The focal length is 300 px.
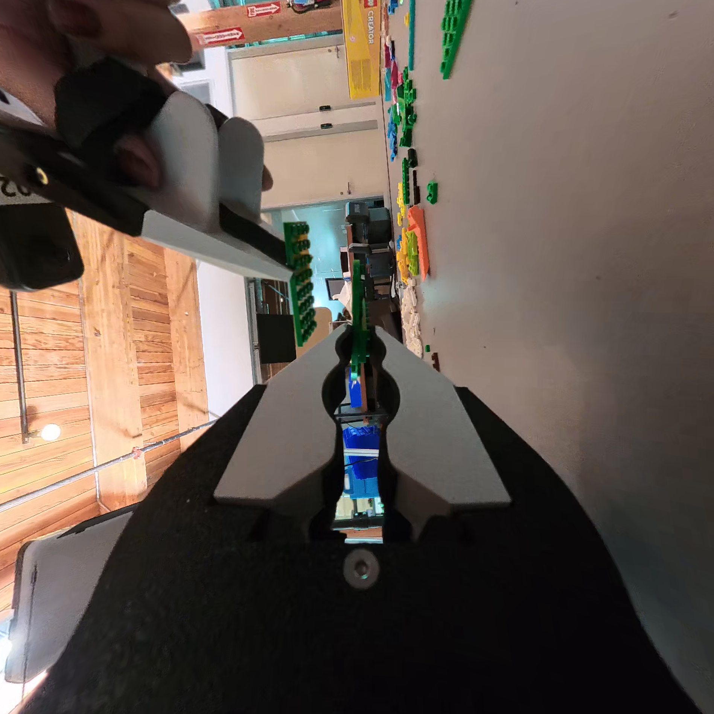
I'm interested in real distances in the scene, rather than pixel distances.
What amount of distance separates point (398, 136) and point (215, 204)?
36.8 centimetres

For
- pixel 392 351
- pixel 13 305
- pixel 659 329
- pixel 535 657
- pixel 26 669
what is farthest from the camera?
pixel 13 305

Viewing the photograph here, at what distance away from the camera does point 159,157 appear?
0.422 feet

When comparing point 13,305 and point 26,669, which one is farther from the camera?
point 13,305

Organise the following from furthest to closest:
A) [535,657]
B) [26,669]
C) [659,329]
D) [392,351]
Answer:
[26,669] → [392,351] → [659,329] → [535,657]

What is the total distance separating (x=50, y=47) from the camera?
117 mm

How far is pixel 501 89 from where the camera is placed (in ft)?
0.387

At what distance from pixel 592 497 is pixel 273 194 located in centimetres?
482.8

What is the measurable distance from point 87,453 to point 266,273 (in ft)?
12.103

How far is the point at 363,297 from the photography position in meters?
0.137

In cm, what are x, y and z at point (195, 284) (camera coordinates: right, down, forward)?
(-218.6, -97.4, 410.7)

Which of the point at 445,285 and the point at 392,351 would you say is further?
the point at 445,285

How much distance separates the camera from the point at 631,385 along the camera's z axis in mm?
69

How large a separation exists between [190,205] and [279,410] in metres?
0.109

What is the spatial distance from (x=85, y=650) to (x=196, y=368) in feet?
14.999

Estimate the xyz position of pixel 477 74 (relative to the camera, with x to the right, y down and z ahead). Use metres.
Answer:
(0.055, -0.129, 0.139)

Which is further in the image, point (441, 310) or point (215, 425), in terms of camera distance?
point (441, 310)

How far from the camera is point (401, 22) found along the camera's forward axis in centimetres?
31.7

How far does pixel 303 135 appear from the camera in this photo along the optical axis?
4.151m

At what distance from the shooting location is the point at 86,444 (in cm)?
278.0

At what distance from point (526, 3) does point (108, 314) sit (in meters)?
3.670

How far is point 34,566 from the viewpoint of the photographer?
0.500 m

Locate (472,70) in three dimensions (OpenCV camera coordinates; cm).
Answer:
(5.5, -13.6, 14.5)
